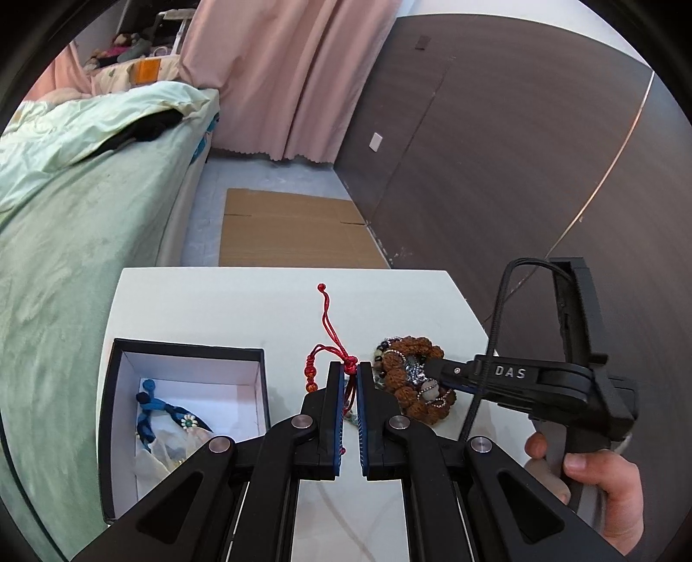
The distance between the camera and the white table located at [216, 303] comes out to 9.0 inches.
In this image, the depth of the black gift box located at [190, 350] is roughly 5.6 inches.
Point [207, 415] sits 6.4 inches from the camera.
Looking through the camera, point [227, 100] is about 39.7 inches away.
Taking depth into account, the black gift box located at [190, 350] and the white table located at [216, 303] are 3.7 inches apart.
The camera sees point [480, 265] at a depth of 27.9 inches.
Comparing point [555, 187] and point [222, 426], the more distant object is point [555, 187].
